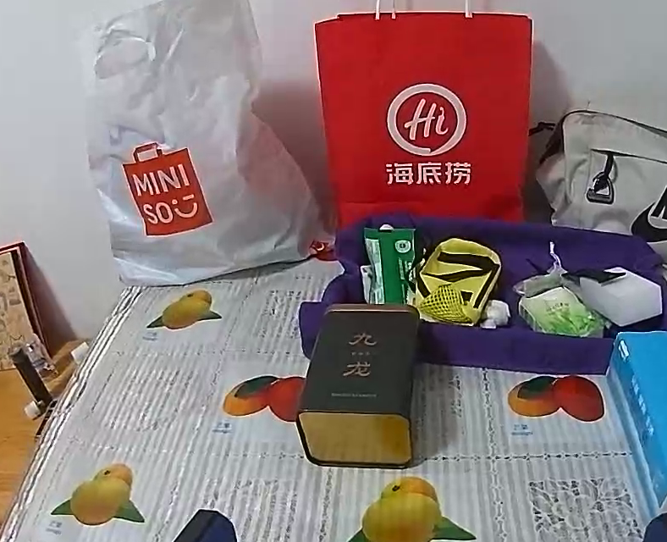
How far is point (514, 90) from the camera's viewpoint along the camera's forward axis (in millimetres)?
519

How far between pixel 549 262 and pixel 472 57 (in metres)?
0.25

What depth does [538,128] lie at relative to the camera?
2.156ft

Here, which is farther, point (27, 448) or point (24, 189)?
point (24, 189)

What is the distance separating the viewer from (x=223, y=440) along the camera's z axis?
1.341ft

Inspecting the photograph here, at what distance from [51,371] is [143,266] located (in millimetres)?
348

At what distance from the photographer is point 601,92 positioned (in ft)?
2.06

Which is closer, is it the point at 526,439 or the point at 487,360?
the point at 526,439

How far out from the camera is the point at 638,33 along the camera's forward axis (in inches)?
22.72

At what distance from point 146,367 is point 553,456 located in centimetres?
39.4

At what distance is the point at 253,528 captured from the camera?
1.095ft

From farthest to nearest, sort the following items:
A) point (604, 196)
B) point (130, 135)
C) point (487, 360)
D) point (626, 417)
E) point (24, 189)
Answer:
point (24, 189), point (604, 196), point (130, 135), point (487, 360), point (626, 417)

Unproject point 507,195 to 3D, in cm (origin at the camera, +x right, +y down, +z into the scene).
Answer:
(19.9, -9.4, 58.4)

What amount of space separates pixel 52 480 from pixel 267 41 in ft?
1.82

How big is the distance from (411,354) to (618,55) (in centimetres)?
53.6

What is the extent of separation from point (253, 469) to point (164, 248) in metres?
0.30

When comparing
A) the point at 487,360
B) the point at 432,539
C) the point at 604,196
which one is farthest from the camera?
the point at 604,196

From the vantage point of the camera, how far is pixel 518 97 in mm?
523

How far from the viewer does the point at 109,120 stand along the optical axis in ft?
1.61

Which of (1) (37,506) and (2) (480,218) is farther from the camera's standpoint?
(2) (480,218)

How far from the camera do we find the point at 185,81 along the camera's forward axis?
47.8 cm

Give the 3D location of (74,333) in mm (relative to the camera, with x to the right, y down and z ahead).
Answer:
(-494, 92, 891)

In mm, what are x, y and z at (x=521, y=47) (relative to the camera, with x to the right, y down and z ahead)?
(185, -248, 496)
